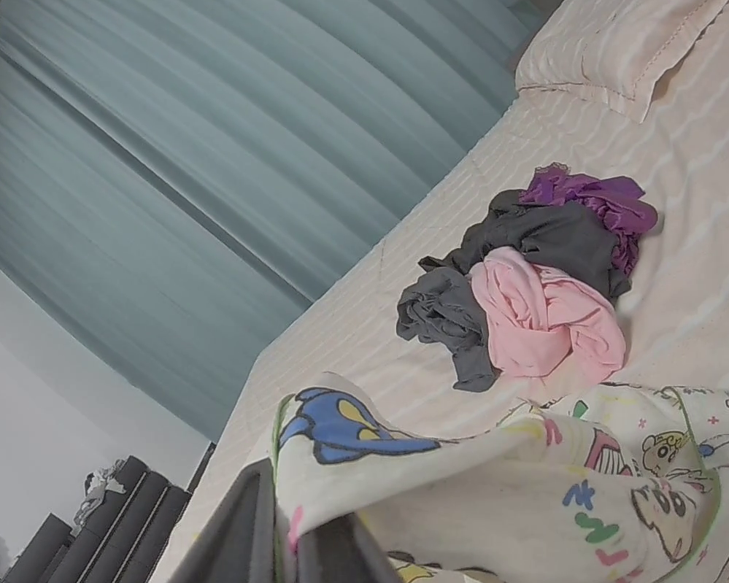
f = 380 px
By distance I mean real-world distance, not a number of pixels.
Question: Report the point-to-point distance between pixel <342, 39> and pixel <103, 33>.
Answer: The actual distance between pixel <342, 39> and pixel <103, 33> is close to 1.17m.

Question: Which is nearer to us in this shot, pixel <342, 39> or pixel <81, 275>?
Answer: In the depth comparison of pixel <342, 39> and pixel <81, 275>, the closer one is pixel <342, 39>.

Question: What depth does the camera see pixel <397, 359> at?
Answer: From the viewpoint of this photo, pixel <397, 359> is 0.76m away.

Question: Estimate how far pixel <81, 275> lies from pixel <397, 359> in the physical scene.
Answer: The straight-line distance between pixel <397, 359> and pixel <81, 275> is 2.27m.

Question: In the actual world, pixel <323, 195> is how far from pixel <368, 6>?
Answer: The distance of pixel <323, 195> from pixel <368, 6> is about 0.82m.

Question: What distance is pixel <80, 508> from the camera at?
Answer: From the viewpoint of this photo, pixel <80, 508> is 1.79m away.

